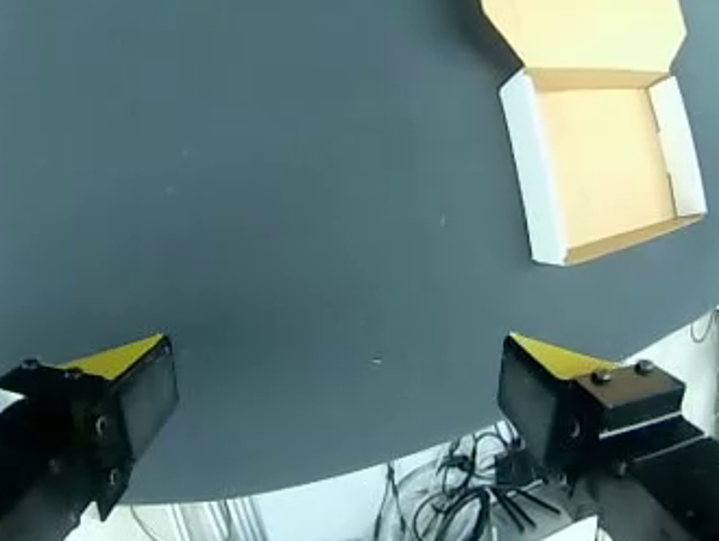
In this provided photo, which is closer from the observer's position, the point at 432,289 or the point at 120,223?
the point at 120,223

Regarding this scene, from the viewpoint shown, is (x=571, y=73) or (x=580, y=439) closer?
(x=580, y=439)

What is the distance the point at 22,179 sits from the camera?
0.884ft

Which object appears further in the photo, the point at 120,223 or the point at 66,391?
the point at 120,223

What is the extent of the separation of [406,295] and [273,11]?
237 mm

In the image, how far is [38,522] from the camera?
0.165 feet

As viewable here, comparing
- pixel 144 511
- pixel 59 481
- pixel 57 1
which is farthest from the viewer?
pixel 144 511

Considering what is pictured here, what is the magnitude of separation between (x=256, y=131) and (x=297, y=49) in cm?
7.2

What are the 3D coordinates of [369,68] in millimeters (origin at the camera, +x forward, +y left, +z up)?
(322, -9, 151)

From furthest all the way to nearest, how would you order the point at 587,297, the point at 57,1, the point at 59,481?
the point at 587,297, the point at 57,1, the point at 59,481

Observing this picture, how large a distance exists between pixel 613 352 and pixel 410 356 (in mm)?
204

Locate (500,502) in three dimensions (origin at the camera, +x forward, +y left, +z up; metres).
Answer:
(1.078, -0.372, -0.633)

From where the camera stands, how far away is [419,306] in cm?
33.7

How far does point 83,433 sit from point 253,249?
0.812 feet

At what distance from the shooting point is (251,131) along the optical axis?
30.6 centimetres

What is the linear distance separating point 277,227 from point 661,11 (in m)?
0.43

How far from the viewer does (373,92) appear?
324mm

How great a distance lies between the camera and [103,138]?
283 millimetres

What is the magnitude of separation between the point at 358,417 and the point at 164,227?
0.638 ft

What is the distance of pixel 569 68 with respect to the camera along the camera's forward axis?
0.32m

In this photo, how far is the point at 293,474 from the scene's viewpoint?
12.70 inches

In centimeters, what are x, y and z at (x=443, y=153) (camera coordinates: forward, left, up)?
(33.7, -6.5, 8.7)

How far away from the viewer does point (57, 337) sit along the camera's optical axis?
28.1 cm
